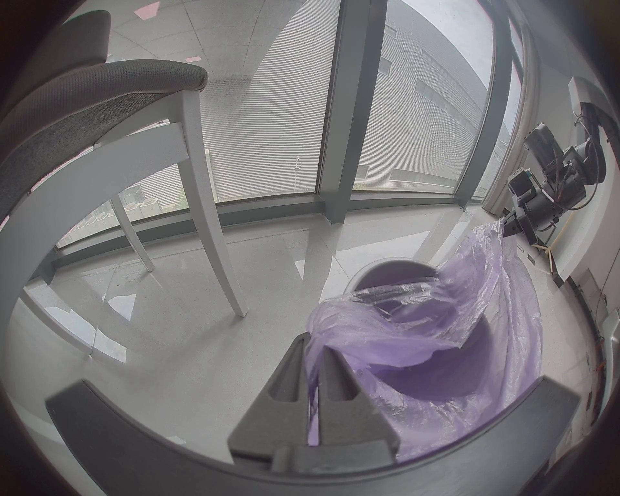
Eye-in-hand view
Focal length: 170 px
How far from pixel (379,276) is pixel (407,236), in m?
0.618m.
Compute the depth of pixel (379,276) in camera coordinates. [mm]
196mm.
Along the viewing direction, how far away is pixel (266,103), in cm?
43.6cm.
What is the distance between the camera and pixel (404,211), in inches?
34.3in.
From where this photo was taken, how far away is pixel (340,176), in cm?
54.9cm.
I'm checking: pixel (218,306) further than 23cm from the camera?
Yes.
